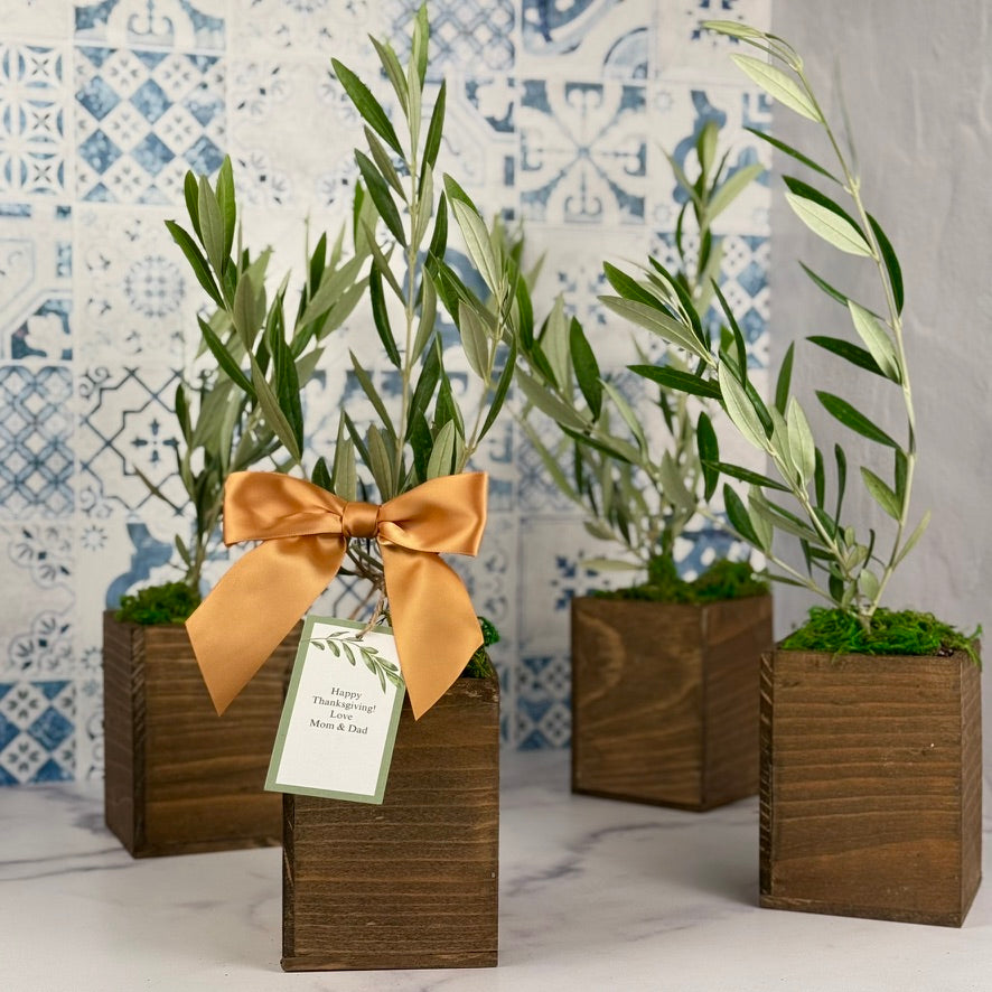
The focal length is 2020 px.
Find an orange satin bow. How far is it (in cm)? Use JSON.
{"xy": [318, 559], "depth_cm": 92.9}
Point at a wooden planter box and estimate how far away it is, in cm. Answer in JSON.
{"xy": [403, 851], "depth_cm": 93.2}
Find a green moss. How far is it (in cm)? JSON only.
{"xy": [881, 634], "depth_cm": 102.0}
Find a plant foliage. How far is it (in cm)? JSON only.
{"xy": [784, 420], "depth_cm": 102.6}
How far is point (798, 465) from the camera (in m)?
1.023
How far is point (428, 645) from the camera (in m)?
0.914
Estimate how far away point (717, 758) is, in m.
1.234
